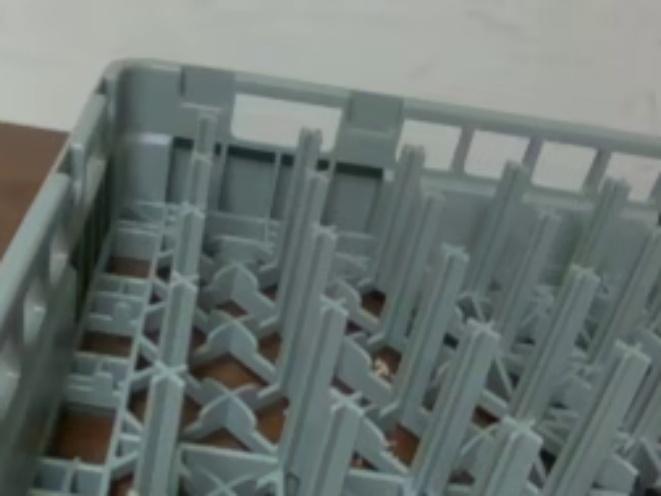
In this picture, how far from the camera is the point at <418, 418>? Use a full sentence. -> The camera depth at the point at <418, 418> is 380 mm.
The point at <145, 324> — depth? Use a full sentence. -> The range from the camera to the point at <145, 324> is 394 mm.
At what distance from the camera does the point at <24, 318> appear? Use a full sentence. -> From the lens, the point at <24, 318> is about 276 mm away.
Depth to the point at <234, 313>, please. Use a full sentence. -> The distance from the camera to the point at <234, 313> is 424 mm.
